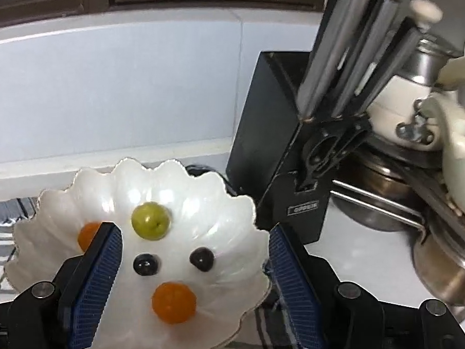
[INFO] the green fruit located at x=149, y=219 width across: 1.9 in.
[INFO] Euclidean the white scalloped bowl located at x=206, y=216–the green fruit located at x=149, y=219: 2.9 in.
